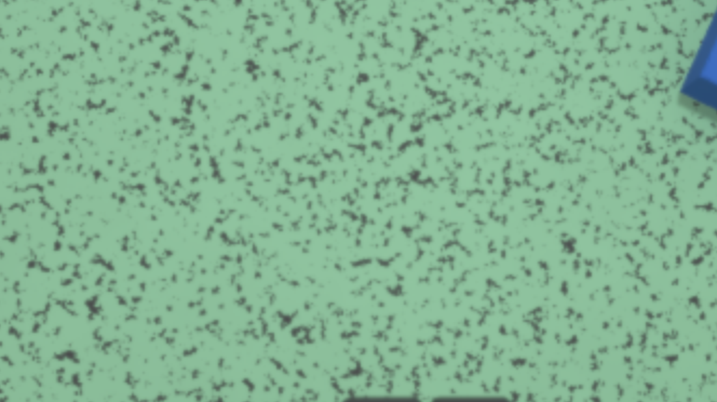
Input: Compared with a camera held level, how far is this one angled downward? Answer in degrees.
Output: 81
